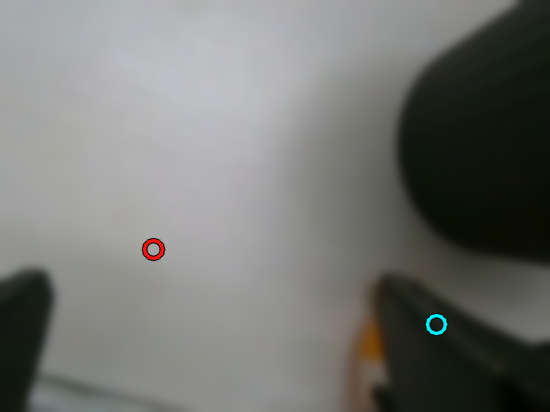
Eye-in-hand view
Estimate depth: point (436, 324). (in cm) Approximately 10.9 centimetres
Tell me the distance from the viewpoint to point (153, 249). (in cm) Approximately 43.0 centimetres
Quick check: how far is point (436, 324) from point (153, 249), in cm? Approximately 34.2 centimetres
